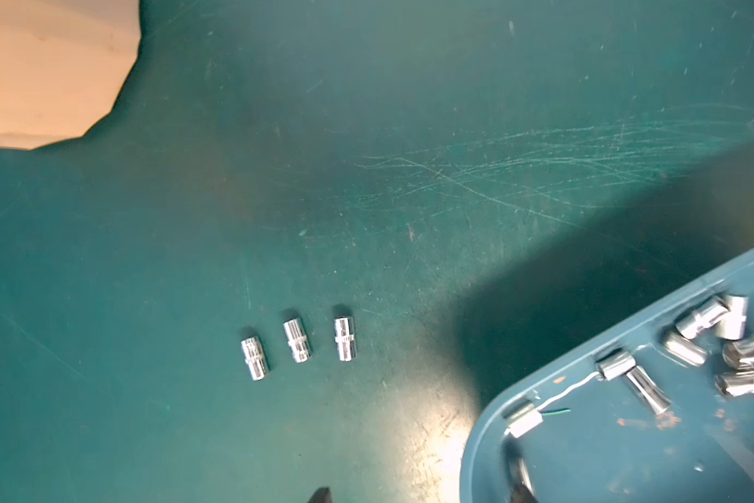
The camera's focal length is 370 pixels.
how much distance between gripper fingers and the flowerpot near (11,35)
Measure in centimetres. Digits only. Answer: 25.2
How far forward of the tool tip is the storage box near (641,497), along the tool axis (centimetres)? Digits only. Answer: 7.8
In the wrist image, what vertical offset does the storage box near (641,497) have from the end effector's pointing axis (centimetres)? Answer: down: 12.7
what sideways move puts the gripper in line with the storage box near (641,497) (centimetres)? Answer: right: 13.3
